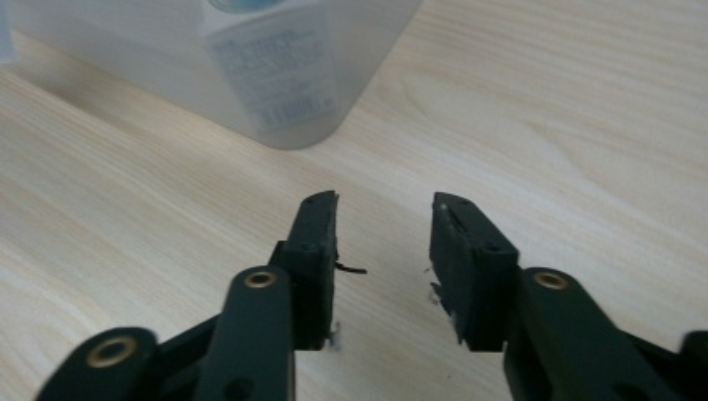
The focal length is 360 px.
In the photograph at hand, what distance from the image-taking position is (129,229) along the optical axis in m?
0.168

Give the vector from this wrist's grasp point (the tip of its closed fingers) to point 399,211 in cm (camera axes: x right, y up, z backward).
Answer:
(1.3, 0.1, -5.5)

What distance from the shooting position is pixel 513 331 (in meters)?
0.072

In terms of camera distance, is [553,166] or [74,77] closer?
[553,166]

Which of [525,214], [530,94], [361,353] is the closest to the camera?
[361,353]

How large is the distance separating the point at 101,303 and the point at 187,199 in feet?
0.185

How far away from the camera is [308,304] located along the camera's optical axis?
0.245ft

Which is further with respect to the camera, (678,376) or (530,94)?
(530,94)

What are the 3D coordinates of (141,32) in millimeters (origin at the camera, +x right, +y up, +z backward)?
(-129, 102, -219)

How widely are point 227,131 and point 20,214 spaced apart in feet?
0.342

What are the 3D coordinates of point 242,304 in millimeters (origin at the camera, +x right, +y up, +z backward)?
(-19, -18, -62)

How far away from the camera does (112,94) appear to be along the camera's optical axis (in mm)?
201

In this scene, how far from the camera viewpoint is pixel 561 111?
0.612 ft

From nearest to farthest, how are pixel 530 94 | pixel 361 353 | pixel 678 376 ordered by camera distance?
pixel 678 376, pixel 361 353, pixel 530 94

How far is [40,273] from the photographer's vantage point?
0.161 metres

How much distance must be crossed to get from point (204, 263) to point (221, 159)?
5.3cm

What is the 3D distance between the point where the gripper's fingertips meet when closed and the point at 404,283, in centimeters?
5.2

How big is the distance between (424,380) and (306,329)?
8.4 centimetres

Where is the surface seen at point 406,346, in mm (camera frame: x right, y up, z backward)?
(21, -58, -144)

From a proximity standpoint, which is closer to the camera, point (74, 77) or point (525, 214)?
point (525, 214)

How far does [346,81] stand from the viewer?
0.199 metres

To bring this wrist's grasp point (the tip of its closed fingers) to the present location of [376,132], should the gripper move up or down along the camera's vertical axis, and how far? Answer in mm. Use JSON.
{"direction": "up", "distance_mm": 41}

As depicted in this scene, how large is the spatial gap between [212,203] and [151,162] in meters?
0.042

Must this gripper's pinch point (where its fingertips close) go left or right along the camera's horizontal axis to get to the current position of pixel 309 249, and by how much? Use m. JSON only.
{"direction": "left", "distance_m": 0.018}

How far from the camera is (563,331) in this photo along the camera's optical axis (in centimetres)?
5.7

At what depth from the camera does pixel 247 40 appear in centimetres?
13.2
